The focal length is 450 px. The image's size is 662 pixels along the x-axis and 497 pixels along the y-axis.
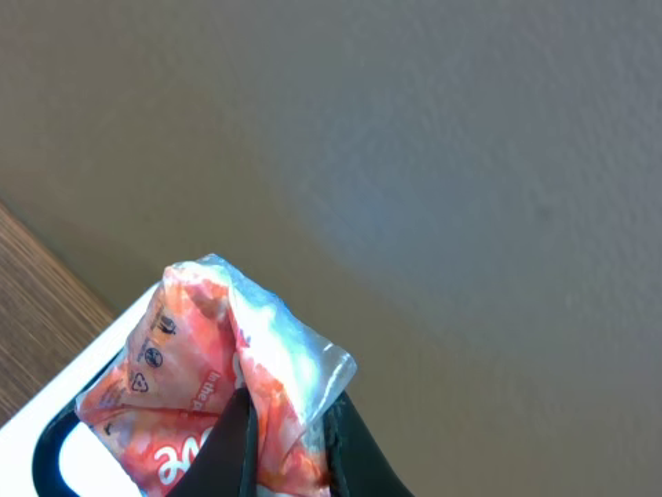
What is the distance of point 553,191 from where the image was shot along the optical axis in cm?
20.4

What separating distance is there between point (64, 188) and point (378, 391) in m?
0.20

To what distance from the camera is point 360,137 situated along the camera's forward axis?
206 millimetres

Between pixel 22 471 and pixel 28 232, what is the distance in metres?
0.17

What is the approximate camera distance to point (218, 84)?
0.673ft

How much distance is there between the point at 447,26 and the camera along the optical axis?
0.19 metres

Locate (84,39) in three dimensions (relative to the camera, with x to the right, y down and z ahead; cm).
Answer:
(-11.9, -10.1, 20.5)

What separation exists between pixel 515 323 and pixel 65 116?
0.812ft

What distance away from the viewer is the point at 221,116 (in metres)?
0.21

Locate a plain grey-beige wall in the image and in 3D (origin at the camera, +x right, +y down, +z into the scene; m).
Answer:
(479, 164), at (0.065, -0.037, 0.204)

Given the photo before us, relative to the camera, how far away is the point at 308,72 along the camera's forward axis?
20.0cm

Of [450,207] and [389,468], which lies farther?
[450,207]

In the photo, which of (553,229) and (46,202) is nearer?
(553,229)

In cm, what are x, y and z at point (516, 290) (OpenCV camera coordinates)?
(8.7, 2.0, 21.9)

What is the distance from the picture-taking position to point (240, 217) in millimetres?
224

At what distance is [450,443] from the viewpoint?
0.814ft

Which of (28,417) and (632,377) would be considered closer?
(28,417)

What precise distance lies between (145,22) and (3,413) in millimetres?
180
